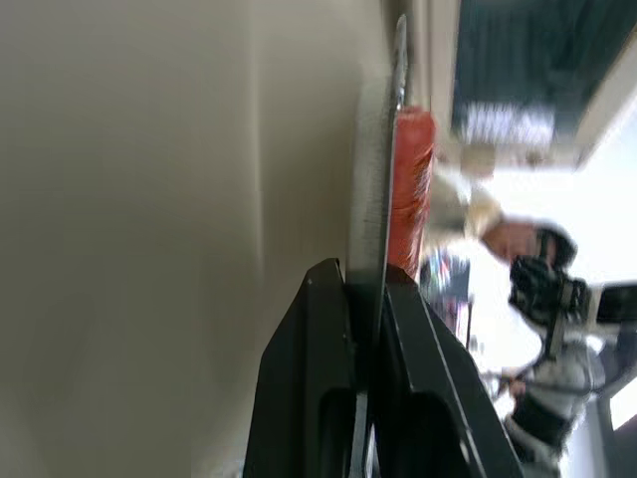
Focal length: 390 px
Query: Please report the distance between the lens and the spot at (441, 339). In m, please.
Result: about 0.066 m
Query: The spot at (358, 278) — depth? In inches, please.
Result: about 2.8 in
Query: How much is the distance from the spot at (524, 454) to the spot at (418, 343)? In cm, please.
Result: about 45.8 cm
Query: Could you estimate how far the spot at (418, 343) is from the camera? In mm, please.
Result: about 63 mm
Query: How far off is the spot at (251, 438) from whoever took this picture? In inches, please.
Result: about 2.2 in
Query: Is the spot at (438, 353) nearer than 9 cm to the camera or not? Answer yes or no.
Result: yes
